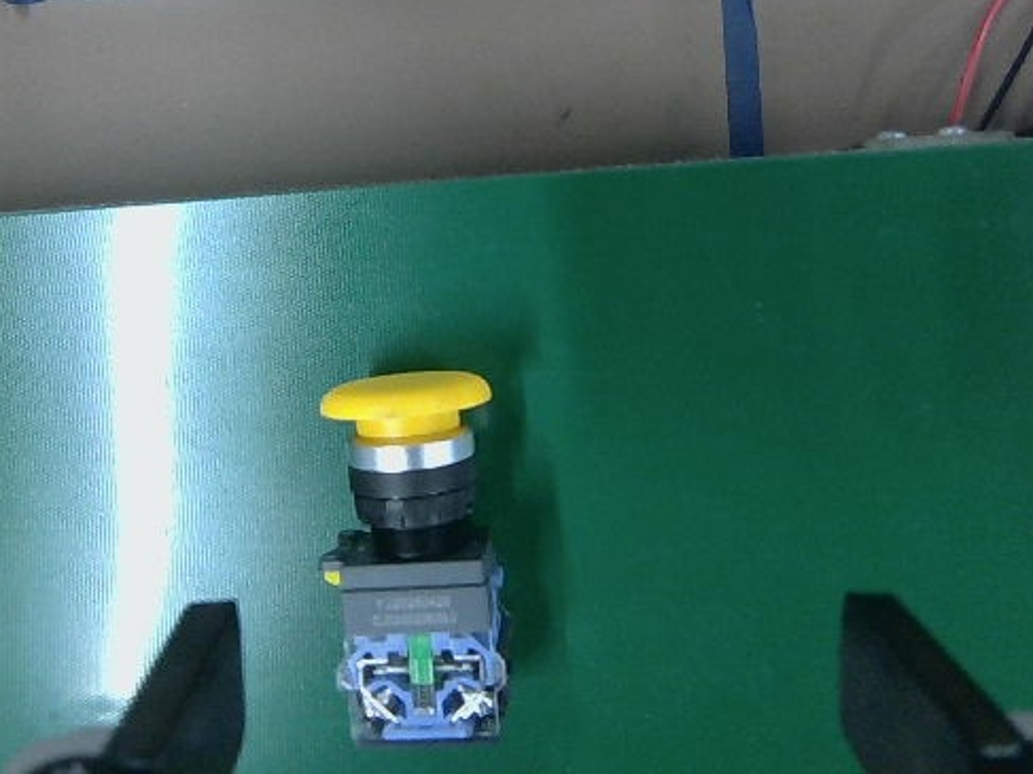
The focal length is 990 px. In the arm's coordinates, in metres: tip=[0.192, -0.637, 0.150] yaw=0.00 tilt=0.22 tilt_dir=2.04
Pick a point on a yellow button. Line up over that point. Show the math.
Yellow button: at (395, 408)
Where the gripper would land: (547, 529)
Error right in the image ≈ -0.032 m
Error up in the image ≈ 0.032 m
Image right, in the arm's axes = (cos(yaw), sin(yaw)) = (cos(0.00), sin(0.00)) = (1.000, 0.000)
Image up, in the arm's axes = (-sin(yaw), cos(yaw)) = (0.000, 1.000)
Move = error right · image right + error up · image up = -0.032 · (1.000, 0.000) + 0.032 · (0.000, 1.000) = (-0.032, 0.032) m
Goal = tip + move = (0.192, -0.637) + (-0.032, 0.032) = (0.160, -0.605) m
Length of the move = √((-0.032)² + 0.032²) = 0.045 m
Lined up already (within 0.02 m)? 0.045 ≥ 0.02, so no
